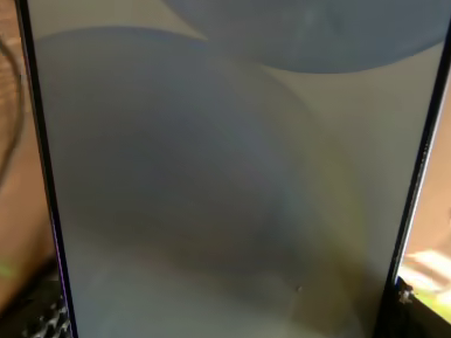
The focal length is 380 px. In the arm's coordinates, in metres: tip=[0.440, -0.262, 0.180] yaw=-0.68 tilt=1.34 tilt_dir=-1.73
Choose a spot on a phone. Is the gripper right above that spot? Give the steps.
Phone: at (237, 80)
Spot straight below the gripper: (205, 308)
Gap right in the image ≈ 0.046 m
Gap up in the image ≈ 0.031 m
Image right, in the arm's axes = (cos(yaw), sin(yaw)) = (cos(-0.68), sin(-0.68)) = (0.778, -0.629)
Image up, in the arm's axes = (-sin(yaw), cos(yaw)) = (0.629, 0.778)
Move = gap right × image right + gap up × image up = 0.046 × (0.778, -0.629) + 0.031 × (0.629, 0.778) = (0.055, -0.005) m
New position = tip + move = (0.440, -0.262) + (0.055, -0.005) = (0.495, -0.267) m
Length of the move = √(0.055² + (-0.005)²) = 0.055 m
Lined up (within 0.02 m)? 0.055 ≥ 0.02, so no
